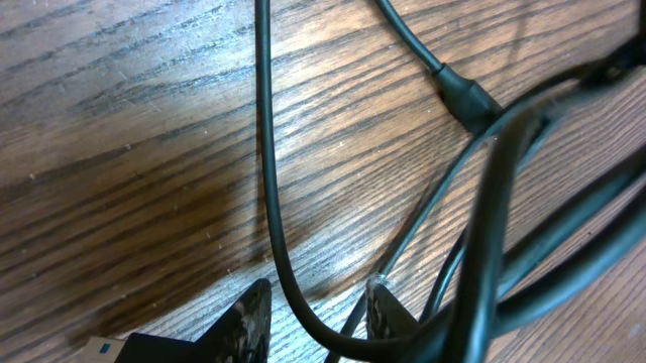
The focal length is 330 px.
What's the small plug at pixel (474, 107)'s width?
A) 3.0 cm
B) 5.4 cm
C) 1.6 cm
C
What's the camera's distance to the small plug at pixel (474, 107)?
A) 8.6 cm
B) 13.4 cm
B
